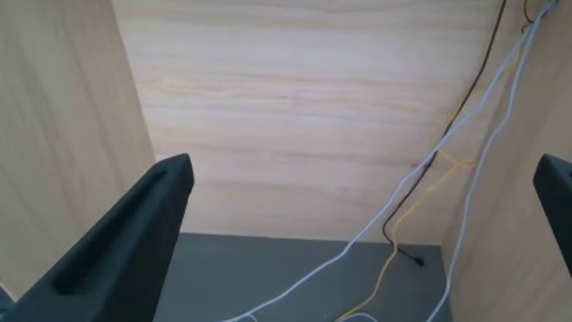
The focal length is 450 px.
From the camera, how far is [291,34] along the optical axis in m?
0.885

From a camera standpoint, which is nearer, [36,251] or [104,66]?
[36,251]

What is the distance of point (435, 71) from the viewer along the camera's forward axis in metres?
0.897

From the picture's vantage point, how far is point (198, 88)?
38.62 inches

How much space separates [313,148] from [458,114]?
0.325m

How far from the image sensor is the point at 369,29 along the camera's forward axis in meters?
0.859

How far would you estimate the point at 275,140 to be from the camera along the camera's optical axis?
1.059 metres

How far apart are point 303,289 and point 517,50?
73.6 cm

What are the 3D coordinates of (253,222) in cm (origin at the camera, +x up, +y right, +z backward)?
(-17.3, -8.5, -125.8)

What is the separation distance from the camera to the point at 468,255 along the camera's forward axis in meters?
1.039

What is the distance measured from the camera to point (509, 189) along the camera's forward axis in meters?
0.856

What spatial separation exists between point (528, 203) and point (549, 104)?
174 mm

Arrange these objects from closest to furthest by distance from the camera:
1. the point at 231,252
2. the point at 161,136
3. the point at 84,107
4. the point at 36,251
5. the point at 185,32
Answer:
the point at 36,251 < the point at 84,107 < the point at 185,32 < the point at 161,136 < the point at 231,252

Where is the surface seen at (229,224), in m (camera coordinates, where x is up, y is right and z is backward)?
(-0.177, -0.147, -1.271)

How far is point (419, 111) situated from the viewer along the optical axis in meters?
0.964

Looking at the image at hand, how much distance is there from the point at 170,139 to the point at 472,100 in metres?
0.654

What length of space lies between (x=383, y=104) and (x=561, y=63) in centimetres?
34.5

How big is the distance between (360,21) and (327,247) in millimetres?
633

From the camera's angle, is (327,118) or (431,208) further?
(431,208)

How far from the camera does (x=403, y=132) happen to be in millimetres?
1005

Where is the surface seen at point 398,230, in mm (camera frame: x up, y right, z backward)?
(-194, 304, -1225)

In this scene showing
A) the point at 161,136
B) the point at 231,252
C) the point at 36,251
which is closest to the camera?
the point at 36,251

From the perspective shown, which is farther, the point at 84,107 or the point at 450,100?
the point at 450,100
